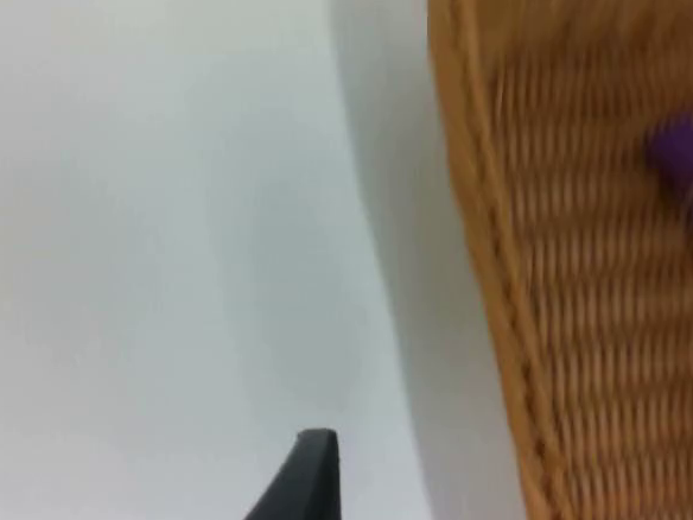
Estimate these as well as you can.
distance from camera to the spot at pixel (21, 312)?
297 millimetres.
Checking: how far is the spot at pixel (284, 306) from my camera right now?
312 millimetres.
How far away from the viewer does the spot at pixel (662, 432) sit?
308 millimetres.
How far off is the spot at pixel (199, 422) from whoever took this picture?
296 millimetres.
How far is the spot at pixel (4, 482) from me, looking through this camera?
281 millimetres.
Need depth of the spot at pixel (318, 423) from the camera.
302 millimetres.
